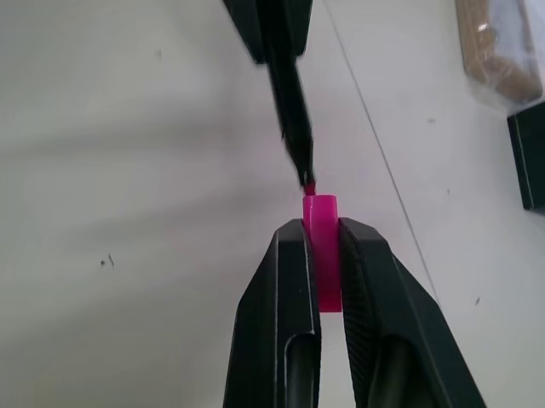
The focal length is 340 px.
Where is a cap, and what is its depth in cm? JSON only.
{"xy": [321, 217], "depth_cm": 9.6}
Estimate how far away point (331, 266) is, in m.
0.092
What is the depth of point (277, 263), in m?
0.071
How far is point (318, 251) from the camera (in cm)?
9.3
